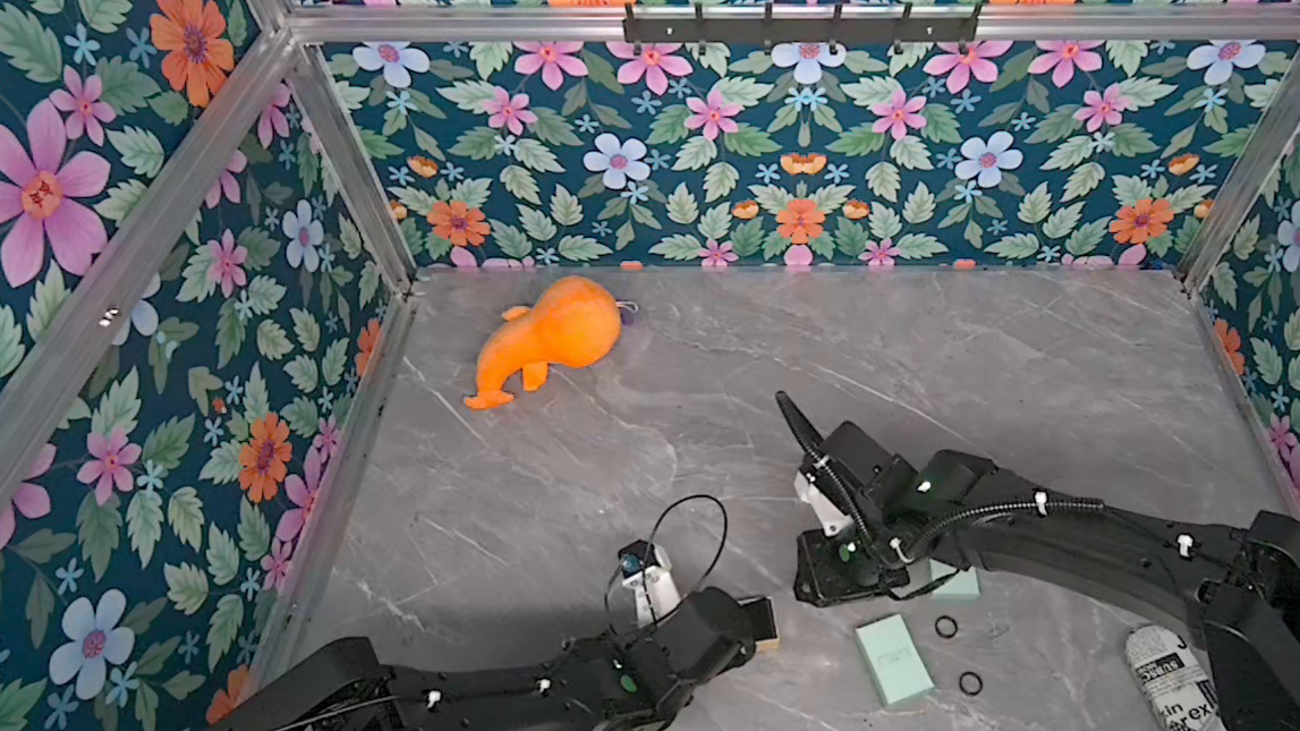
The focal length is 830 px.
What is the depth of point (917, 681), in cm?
83.8
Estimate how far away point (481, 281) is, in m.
1.236
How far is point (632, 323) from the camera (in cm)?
114.1
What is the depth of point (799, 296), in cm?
120.7
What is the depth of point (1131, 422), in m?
1.072
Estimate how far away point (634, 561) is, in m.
0.798
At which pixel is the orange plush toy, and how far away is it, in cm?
(576, 322), 108.3 cm
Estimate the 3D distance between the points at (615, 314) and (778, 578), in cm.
40.9
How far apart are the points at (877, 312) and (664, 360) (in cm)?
31.2
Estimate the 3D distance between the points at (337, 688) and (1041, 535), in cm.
43.7
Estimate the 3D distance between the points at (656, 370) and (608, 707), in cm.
56.6
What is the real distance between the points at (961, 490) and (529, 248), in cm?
83.0
